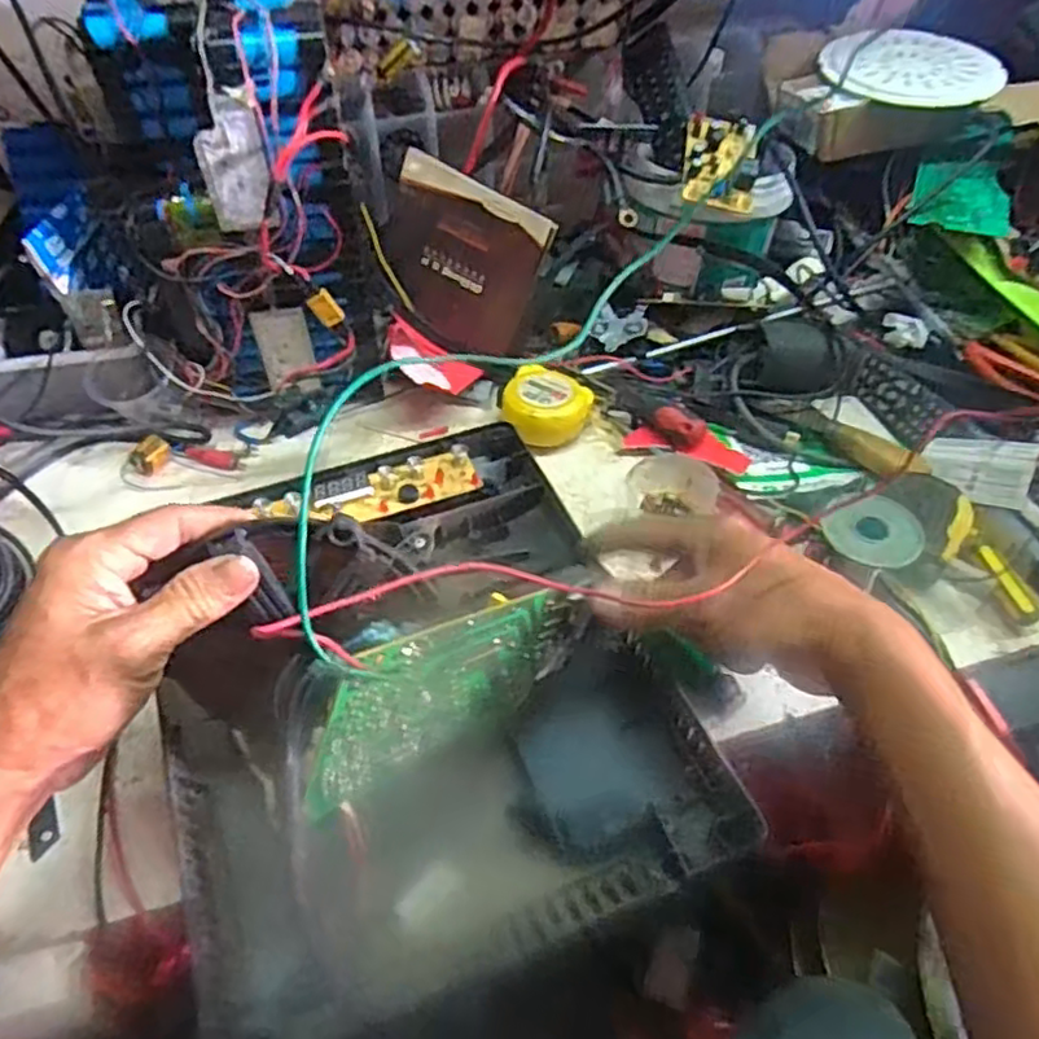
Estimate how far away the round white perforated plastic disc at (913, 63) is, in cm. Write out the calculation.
Edge pixels: (818, 57), (1007, 81)
Real size ≈ 16.1 cm
Apparent size = √((1007 - 818)² + (81 - 57)²) = 191 px
Focal length ≈ 790 px
Depth = focal length × real size / apparent size = 790 × 16.1 / 191 = 66.6 cm
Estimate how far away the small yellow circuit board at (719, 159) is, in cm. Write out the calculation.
Edge pixels: (723, 119), (724, 211)
Real size ≈ 7.4 cm
Apparent size = √((724 - 723)² + (211 - 119)²) = 92 px
Depth = focal length × real size / apparent size = 790 × 7.4 / 92 = 63.5 cm
